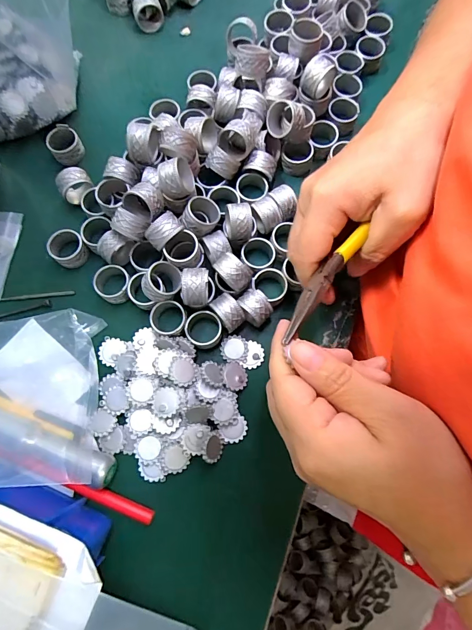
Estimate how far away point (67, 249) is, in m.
0.282
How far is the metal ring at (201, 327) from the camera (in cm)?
27.0
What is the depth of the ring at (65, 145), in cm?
31.5
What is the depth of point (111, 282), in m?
0.271
